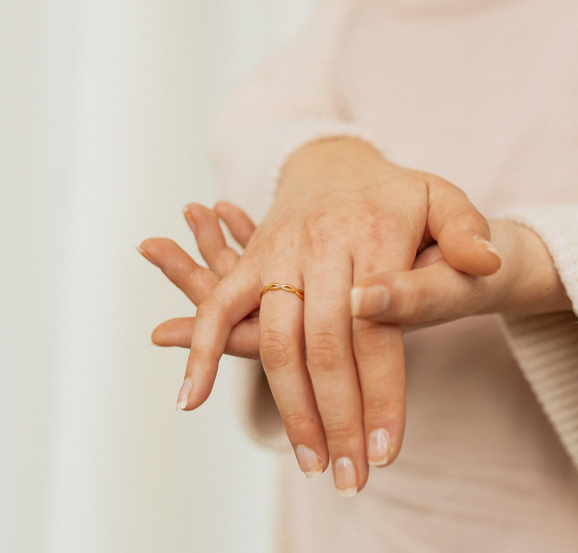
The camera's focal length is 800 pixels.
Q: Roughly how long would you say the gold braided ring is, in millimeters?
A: 18
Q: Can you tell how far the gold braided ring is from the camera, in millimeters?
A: 330
